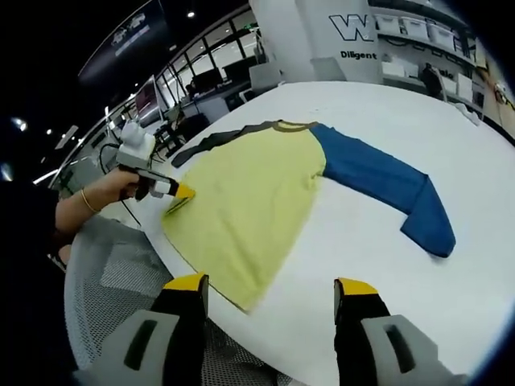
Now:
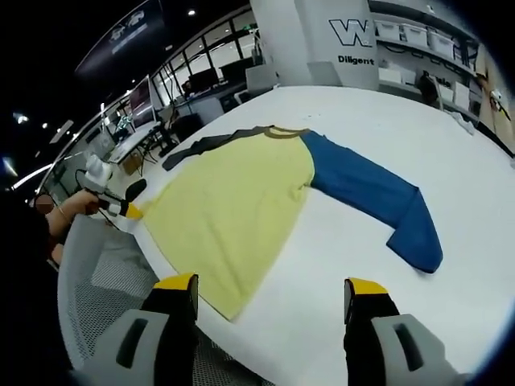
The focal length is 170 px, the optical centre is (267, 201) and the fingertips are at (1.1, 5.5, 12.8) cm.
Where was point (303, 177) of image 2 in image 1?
[315, 167]
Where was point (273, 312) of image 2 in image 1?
[290, 302]
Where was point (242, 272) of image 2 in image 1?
[258, 264]
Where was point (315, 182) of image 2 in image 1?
[327, 172]
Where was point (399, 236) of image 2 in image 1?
[412, 222]
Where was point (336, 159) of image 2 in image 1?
[346, 149]
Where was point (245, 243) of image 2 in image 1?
[260, 234]
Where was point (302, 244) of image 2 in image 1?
[316, 234]
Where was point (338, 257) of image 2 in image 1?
[353, 244]
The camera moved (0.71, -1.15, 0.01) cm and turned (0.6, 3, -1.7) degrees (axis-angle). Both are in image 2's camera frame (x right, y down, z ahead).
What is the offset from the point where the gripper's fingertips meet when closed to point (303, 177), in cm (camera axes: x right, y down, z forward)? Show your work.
Same point in image 1: (315, 167)
Lens distortion: small
Corrected for the turn = (315, 167) rotated by (-0.6, -3, 1.7) degrees = (306, 171)
Parallax in y = 171 − 177 = -6 px, too small to triangulate
Depth by eye ≈ 28.9 cm
Right of the camera ≈ 6.3 cm
Down from the camera ≈ -4.2 cm
Offset = (right, down, depth) − fingertips = (6.3, -4.2, 28.9) − (1.1, 5.5, 12.8) = (5.2, -9.7, 16.1) cm
Between the fingers? no
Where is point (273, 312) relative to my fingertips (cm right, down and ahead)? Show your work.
Same point in image 1: (290, 302)
Lens distortion: too large to triangulate
Depth by eye ≈ 16.4 cm
Right of the camera ≈ 0.8 cm
Down from the camera ≈ 12.6 cm
Offset = (right, down, depth) − fingertips = (0.8, 12.6, 16.4) − (1.1, 5.5, 12.8) = (-0.3, 7.1, 3.6) cm
Between the fingers? no
